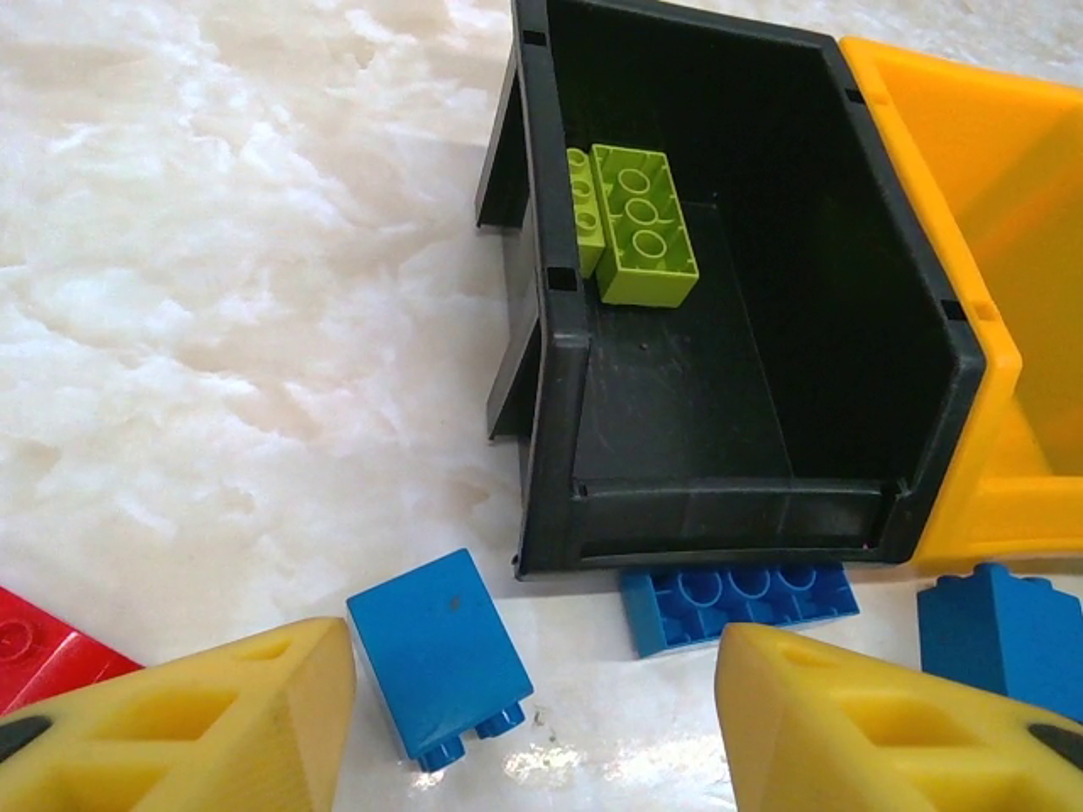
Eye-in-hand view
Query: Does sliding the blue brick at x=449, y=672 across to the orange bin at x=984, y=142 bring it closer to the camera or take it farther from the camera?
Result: Farther
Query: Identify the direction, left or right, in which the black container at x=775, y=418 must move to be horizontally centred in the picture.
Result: Left
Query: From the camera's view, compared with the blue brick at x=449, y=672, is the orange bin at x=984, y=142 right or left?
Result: Right
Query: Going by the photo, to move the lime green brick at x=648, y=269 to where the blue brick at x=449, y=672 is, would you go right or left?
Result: Left
